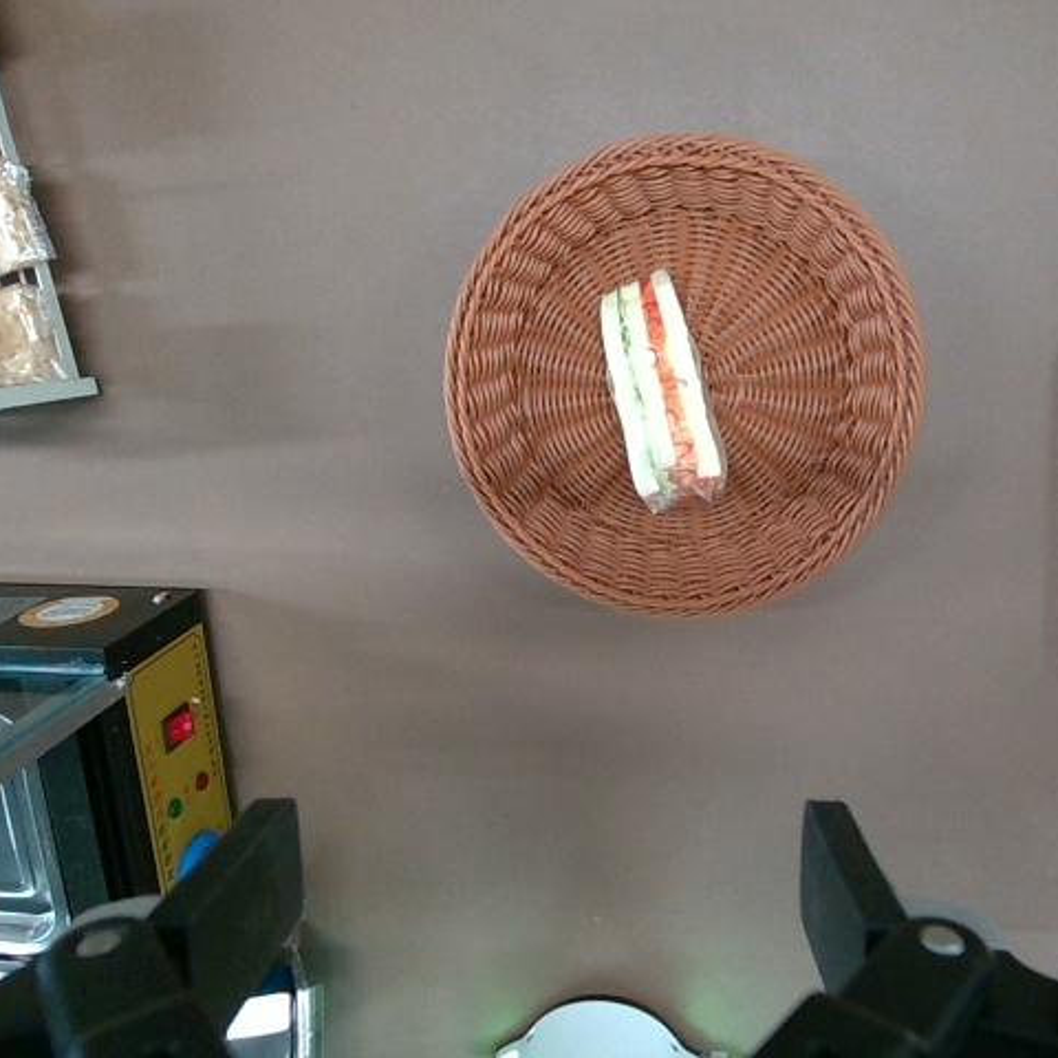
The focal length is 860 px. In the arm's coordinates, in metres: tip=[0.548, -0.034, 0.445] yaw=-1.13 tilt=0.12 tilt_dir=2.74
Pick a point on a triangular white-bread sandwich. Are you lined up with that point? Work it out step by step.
Triangular white-bread sandwich: at (651, 353)
Going straight down, the gripper lands at: (648, 494)
Offset right in the image ≈ -0.001 m
Offset up in the image ≈ 0.072 m
Image right, in the arm's axes = (cos(yaw), sin(yaw)) = (cos(-1.13), sin(-1.13)) = (0.427, -0.904)
Image up, in the arm's axes = (-sin(yaw), cos(yaw)) = (0.904, 0.427)
Move = offset right × image right + offset up × image up = -0.001 × (0.427, -0.904) + 0.072 × (0.904, 0.427) = (0.065, 0.032) m
Target = tip + move = (0.548, -0.034) + (0.065, 0.032) = (0.613, -0.002) m
Distance to move = √(0.065² + 0.032²) = 0.072 m
Lined up (within 0.02 m)? 0.072 ≥ 0.02, so no
